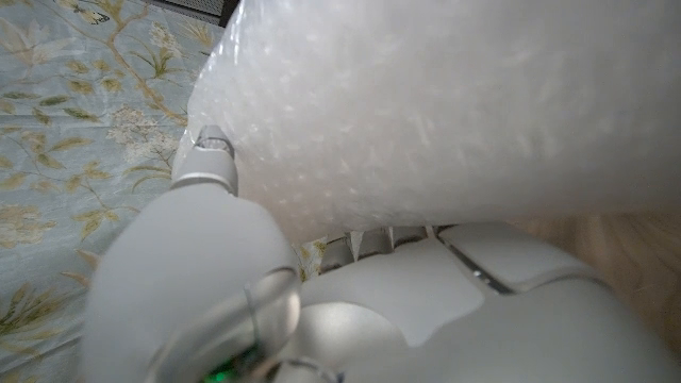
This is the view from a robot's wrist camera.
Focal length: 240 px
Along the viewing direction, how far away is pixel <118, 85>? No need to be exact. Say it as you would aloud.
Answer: fifty centimetres
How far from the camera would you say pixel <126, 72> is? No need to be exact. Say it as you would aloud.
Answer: fifty-two centimetres
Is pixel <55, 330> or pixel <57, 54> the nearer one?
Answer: pixel <55, 330>
